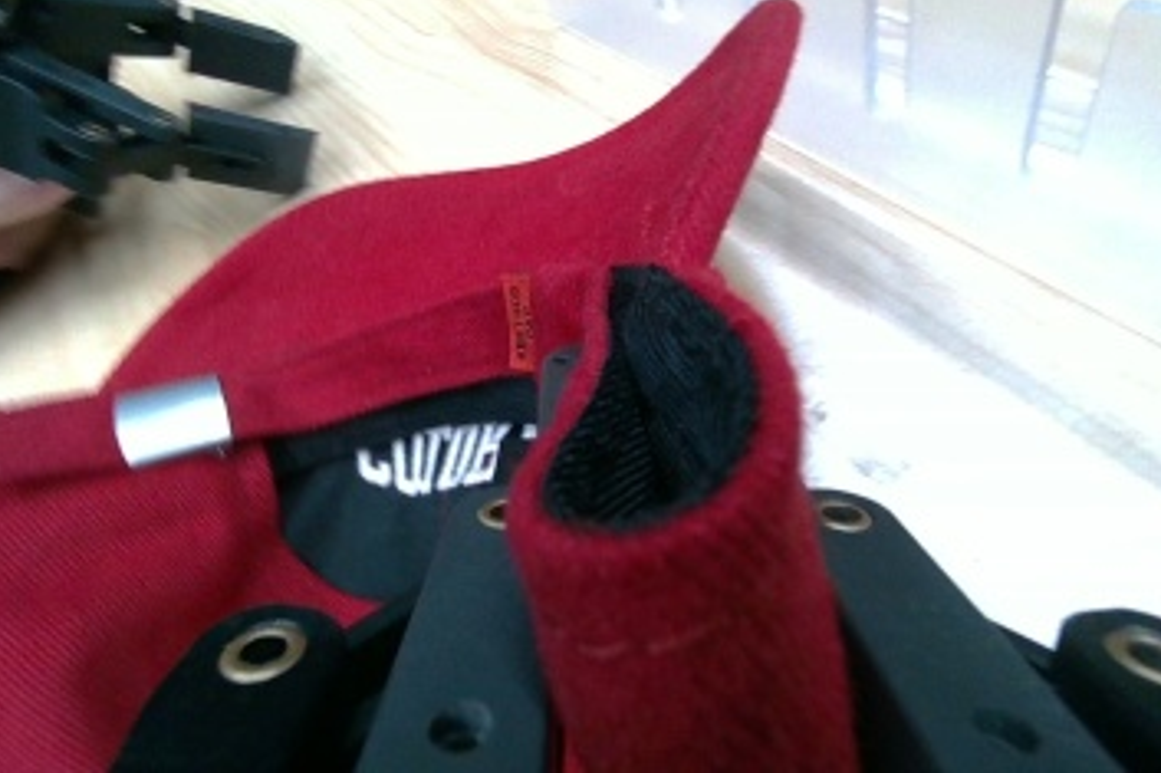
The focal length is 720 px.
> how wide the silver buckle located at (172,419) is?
2.5 centimeters
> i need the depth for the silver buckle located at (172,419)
16.8 centimeters
